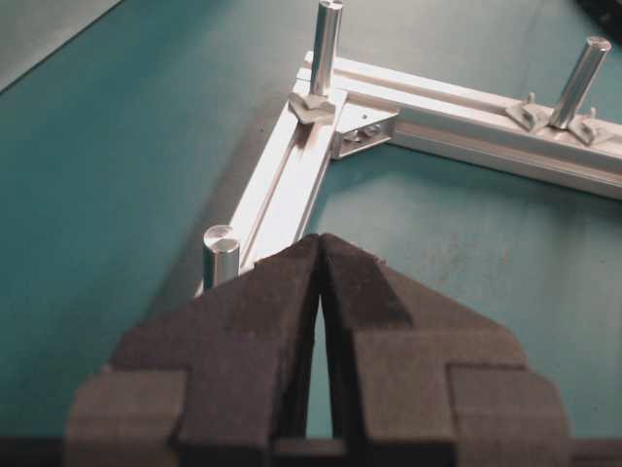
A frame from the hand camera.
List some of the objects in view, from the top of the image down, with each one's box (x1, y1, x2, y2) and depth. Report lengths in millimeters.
1. silver metal rod: [311, 0, 343, 96], 320 mm
2. metal corner bracket: [229, 0, 622, 273], 345 mm
3. silver metal rod: [550, 37, 611, 129], 310 mm
4. metal slot nut: [505, 92, 548, 133], 349 mm
5. silver metal rod: [203, 225, 239, 290], 193 mm

